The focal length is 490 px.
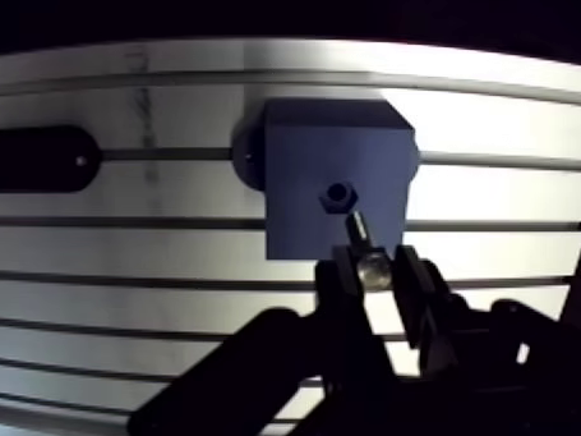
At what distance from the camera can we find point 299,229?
257mm

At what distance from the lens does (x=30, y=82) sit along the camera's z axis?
0.291 metres

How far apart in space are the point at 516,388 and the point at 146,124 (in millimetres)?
271

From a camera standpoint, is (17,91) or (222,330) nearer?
(17,91)

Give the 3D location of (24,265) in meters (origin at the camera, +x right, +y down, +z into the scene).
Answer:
(-0.210, 0.037, 0.346)

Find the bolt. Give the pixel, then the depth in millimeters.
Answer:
(364, 246), 185 millimeters

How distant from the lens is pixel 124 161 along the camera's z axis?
31.2 centimetres

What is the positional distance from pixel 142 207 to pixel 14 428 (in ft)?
1.004

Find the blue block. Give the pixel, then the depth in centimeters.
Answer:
(305, 164), 24.2 centimeters

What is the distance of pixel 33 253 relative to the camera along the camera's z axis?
34.2 centimetres

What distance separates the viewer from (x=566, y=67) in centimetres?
28.6

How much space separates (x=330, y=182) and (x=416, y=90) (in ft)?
0.321

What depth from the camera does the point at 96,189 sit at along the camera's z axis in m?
0.320

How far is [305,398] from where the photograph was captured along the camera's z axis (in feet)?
1.331

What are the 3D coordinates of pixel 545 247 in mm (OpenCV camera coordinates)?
(199, 23, 346)

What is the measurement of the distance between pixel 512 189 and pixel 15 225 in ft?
1.211

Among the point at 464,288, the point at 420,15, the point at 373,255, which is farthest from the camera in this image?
the point at 464,288

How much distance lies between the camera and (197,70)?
29.1 cm

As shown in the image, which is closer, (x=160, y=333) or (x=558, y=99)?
(x=558, y=99)
